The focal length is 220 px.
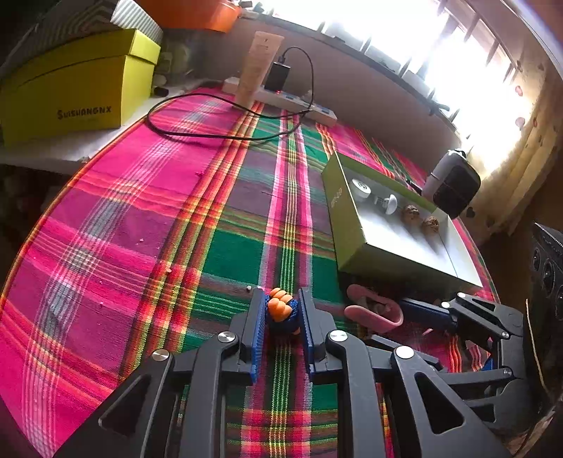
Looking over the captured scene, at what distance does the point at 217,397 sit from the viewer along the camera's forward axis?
0.050 m

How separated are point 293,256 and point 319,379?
103mm

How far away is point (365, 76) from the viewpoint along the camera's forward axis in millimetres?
452

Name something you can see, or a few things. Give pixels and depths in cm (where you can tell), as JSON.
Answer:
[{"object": "power strip", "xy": [296, 102], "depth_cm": 38.4}, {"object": "yellow shoebox", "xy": [70, 95]}, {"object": "looped black cable", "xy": [197, 132]}, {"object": "green box", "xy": [347, 229], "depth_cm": 16.7}, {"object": "pink clip", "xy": [373, 312], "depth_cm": 14.1}]

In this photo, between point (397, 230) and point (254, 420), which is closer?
point (254, 420)

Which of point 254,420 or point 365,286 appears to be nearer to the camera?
point 254,420

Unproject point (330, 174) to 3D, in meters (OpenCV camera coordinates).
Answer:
(0.054, -0.072, 0.228)

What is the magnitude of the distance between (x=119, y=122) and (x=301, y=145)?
25.1 cm

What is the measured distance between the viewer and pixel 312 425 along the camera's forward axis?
8.9 cm

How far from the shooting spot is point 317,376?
0.064 metres

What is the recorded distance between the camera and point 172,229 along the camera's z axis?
137mm

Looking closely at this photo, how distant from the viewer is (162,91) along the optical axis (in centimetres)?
27.1

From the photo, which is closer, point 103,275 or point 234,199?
point 103,275

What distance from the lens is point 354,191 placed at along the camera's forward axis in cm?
23.3

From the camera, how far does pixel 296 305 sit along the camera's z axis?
11.9cm

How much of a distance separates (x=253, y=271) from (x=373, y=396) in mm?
107

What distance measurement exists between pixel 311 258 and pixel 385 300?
66 mm

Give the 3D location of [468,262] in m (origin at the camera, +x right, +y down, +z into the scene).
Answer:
(0.277, 0.034, 0.232)
